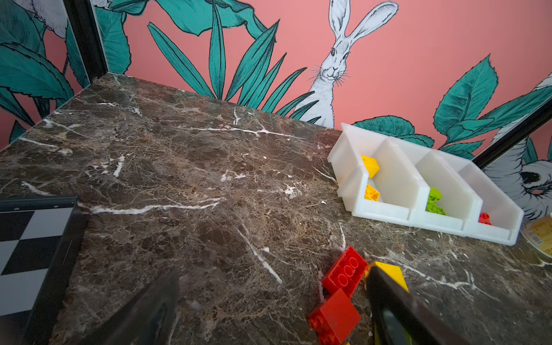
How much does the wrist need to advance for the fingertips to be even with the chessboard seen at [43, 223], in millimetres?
73
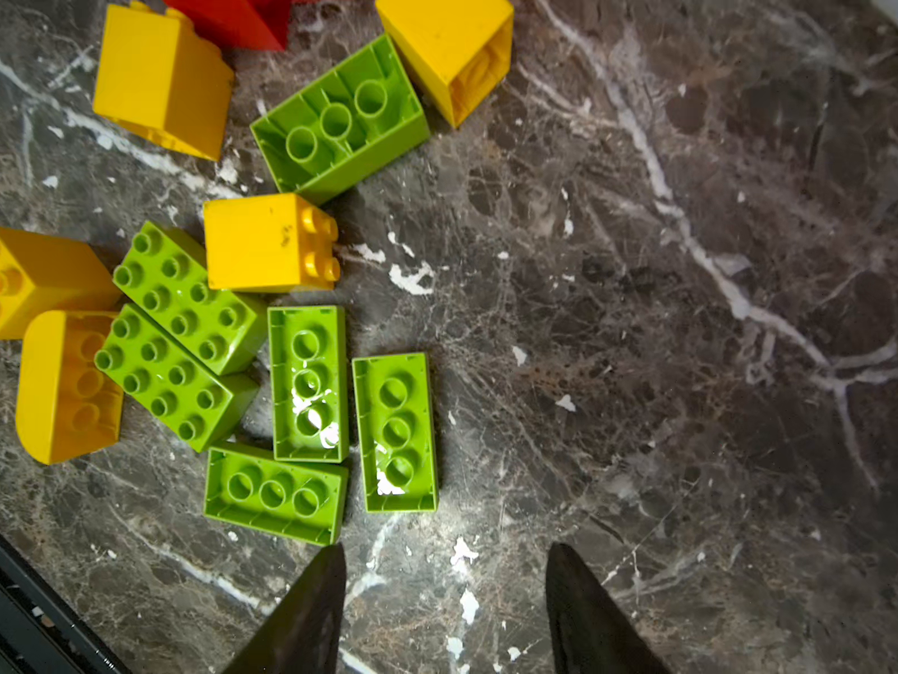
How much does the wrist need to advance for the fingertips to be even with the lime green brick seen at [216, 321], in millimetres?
84
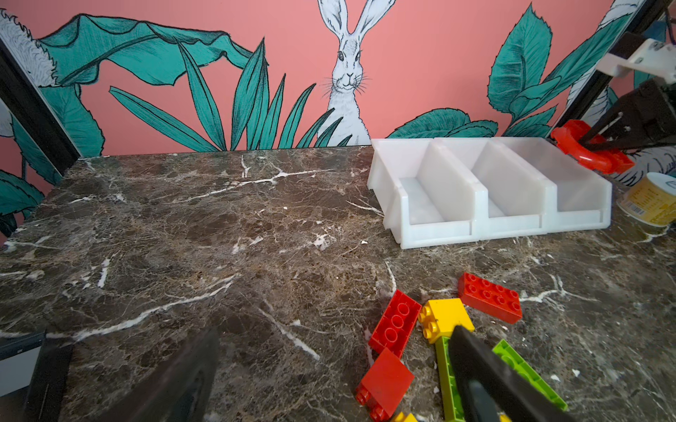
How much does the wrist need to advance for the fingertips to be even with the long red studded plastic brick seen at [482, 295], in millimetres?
148
